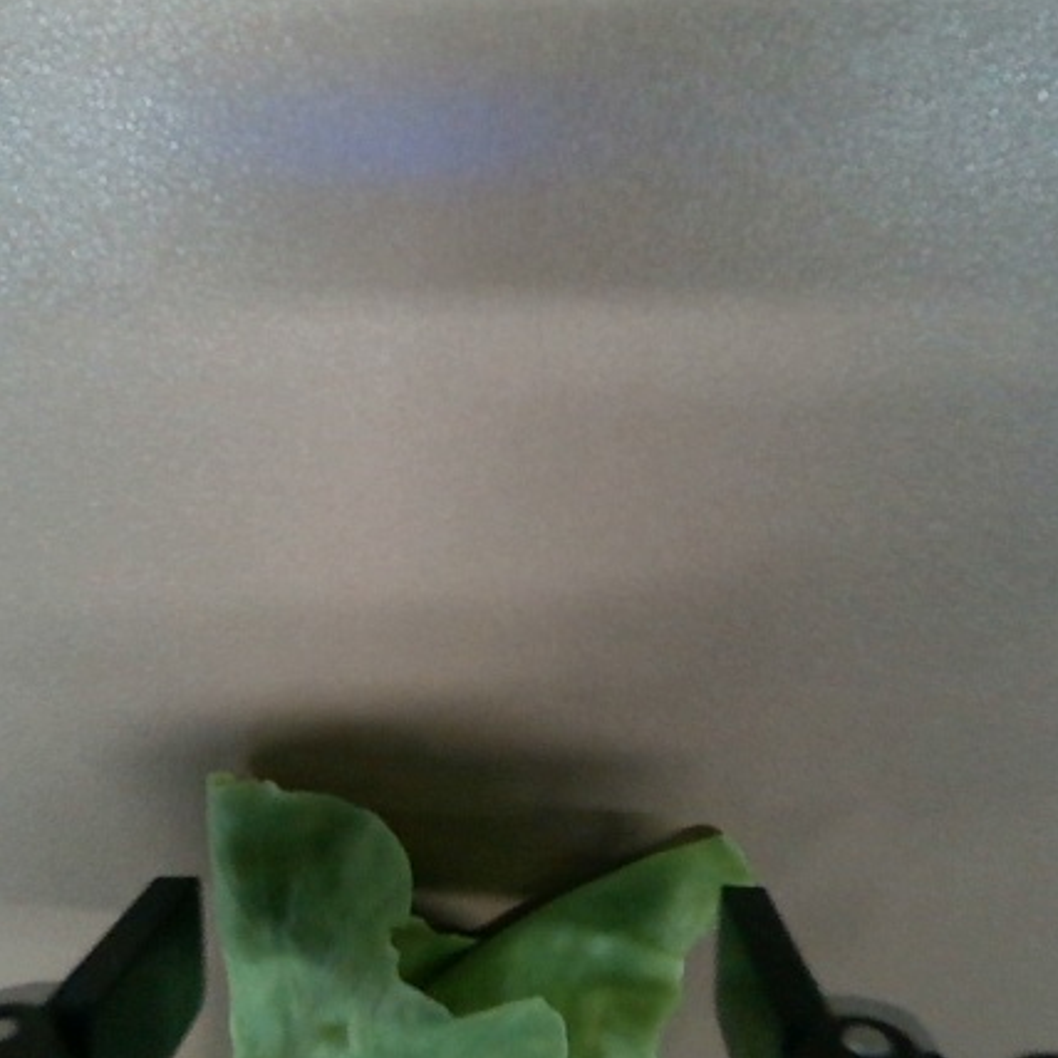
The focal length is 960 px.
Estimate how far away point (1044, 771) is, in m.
0.160
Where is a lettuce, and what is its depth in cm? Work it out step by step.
Location: (395, 1036)
Opposite edges: (225, 966), (666, 1019)
Apparent size = sqrt((666 - 225)^2 + (1019 - 966)^2) = 444 px
Real size: about 7.0 cm
Distance from the camera = focal length * real size / apparent size = 960 * 7.0 / 444 = 15.1 cm
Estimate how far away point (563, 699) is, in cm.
15.1
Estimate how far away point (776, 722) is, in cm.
15.4
